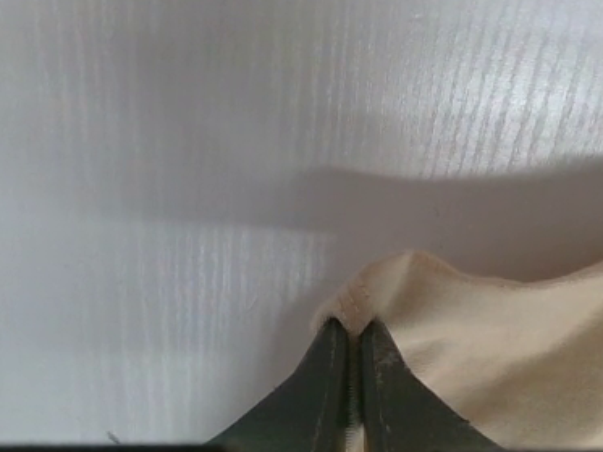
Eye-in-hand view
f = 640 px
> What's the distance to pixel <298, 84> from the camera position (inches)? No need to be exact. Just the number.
6
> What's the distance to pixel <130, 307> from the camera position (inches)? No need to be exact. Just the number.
7
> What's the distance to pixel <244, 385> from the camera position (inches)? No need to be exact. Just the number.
7
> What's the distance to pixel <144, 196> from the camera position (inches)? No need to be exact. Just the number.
7
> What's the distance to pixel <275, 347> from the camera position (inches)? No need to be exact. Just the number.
7
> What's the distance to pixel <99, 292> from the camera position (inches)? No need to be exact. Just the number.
7
